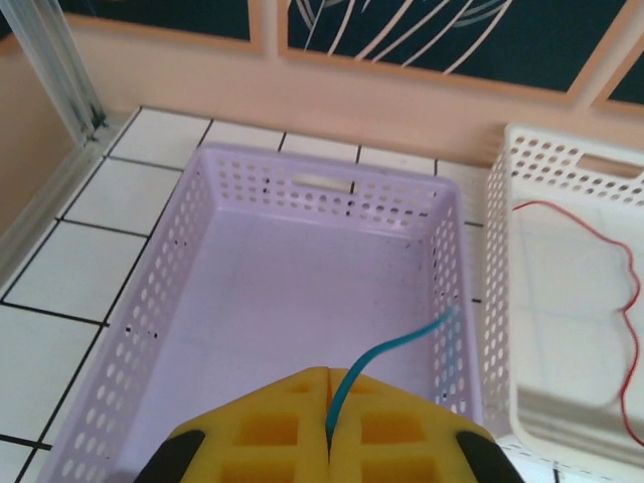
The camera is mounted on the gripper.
Between pixel [487, 303] and pixel [136, 61], which is nearer the lens?
Answer:
pixel [487, 303]
Depth order question: does pixel [37, 64] come after pixel [53, 255] going away from the camera?
Answer:
yes
how much further is pixel [303, 28] than pixel [162, 304] from the cam
Answer:
8.2 cm
Compute the norm of the vector from pixel [136, 61] to pixel [303, 28].
Answer:
21.6 cm
Distance between pixel [253, 30] and pixel [162, 304] please
Answer:
30.3 cm
What's the range from the camera to pixel [253, 30]?
Answer:
42.8 cm
what's the real distance pixel [37, 64] to pixel [487, 303]
Answer:
55.7 cm
